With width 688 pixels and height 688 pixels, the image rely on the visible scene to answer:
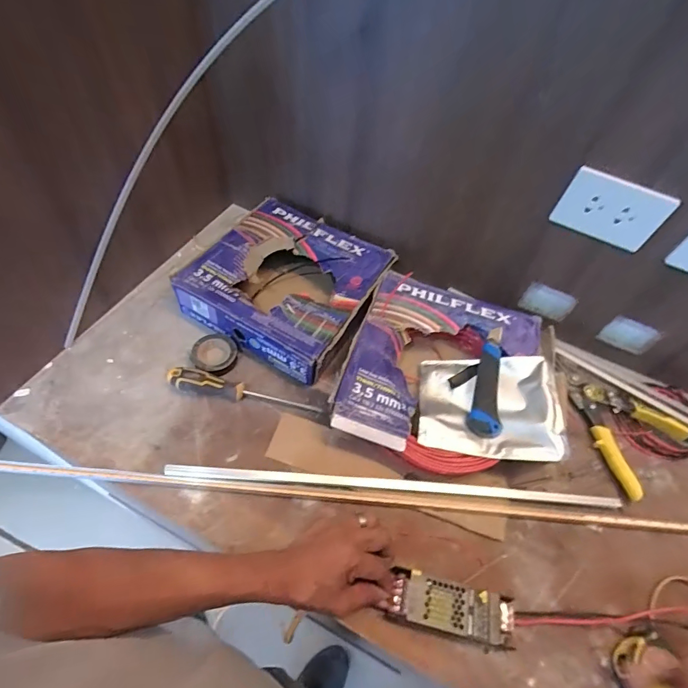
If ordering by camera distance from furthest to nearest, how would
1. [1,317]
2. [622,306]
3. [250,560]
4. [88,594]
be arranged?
[622,306] → [1,317] → [250,560] → [88,594]

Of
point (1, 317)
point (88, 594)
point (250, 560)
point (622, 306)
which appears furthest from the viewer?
point (622, 306)

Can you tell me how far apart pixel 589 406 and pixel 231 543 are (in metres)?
0.55

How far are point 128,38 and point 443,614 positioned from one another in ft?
2.23

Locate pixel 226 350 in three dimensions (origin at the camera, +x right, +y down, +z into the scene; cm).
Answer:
(-18.4, 1.0, 62.9)

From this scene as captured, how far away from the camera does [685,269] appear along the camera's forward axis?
0.53 meters

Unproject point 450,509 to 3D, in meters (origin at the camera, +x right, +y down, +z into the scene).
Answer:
(0.138, 0.215, 0.523)

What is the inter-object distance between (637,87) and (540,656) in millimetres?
631

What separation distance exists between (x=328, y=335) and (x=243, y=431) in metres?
0.18

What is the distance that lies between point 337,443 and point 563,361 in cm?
40.0

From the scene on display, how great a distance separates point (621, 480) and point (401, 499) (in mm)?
309

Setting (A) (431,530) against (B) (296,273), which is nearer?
(A) (431,530)

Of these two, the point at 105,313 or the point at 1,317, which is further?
the point at 105,313

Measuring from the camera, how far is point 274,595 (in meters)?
0.41

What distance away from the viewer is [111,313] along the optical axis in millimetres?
647

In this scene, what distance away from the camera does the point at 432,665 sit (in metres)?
0.44

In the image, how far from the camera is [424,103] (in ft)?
2.02

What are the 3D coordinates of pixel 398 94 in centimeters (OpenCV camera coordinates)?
(8.2, -37.3, 60.4)

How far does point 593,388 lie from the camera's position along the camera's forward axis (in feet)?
2.07

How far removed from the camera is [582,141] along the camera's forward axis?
486 mm

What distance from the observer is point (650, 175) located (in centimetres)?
47.6

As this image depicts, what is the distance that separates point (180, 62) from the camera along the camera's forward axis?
1.389 feet

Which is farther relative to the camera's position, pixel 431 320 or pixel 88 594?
pixel 431 320
